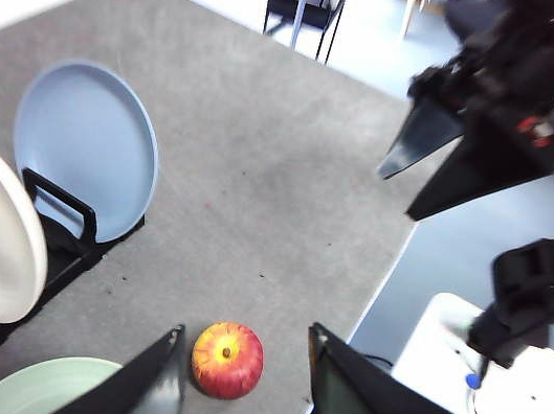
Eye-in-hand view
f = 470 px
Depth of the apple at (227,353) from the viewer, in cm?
45.2 centimetres.
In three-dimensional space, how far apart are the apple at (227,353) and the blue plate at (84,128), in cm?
30.7 centimetres.
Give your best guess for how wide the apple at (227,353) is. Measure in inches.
2.6 inches.
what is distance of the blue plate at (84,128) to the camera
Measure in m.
0.547 metres.
